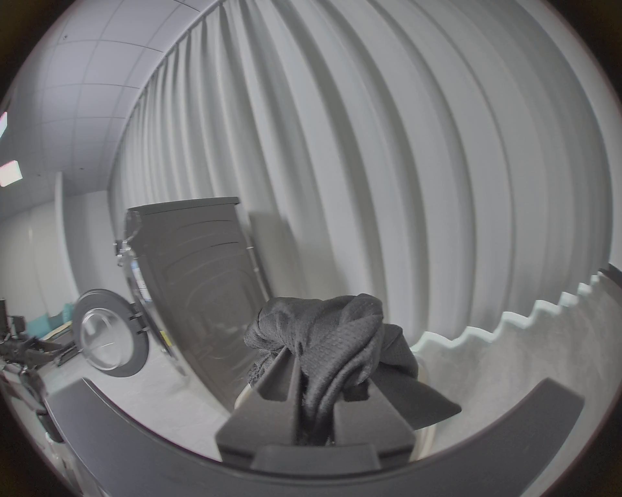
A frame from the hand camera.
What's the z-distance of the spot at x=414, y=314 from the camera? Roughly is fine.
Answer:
roughly 60 cm
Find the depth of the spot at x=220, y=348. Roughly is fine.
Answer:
roughly 45 cm
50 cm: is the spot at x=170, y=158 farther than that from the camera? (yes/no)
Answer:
yes
